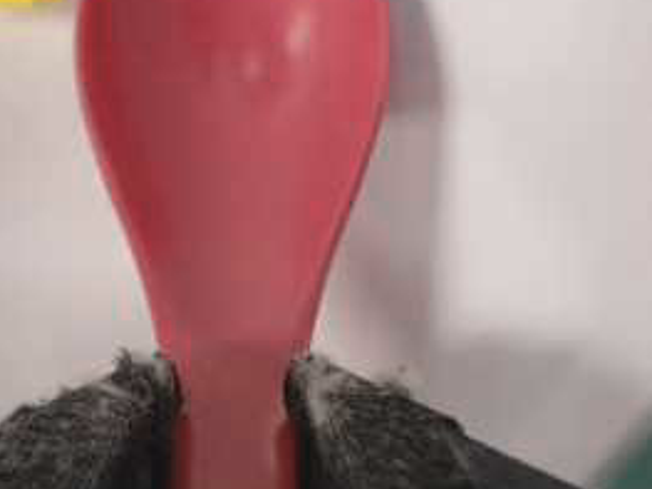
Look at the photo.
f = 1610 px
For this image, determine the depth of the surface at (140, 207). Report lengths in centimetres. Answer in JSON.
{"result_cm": 18.0}
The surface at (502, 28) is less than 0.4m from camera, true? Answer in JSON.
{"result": true}
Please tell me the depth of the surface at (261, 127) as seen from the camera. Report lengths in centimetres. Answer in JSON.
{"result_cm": 18.5}
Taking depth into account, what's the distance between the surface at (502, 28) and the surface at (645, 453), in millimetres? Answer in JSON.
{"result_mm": 68}
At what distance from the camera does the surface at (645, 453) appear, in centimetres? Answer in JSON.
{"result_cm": 23.1}
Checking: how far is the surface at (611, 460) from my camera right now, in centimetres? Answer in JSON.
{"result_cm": 16.5}
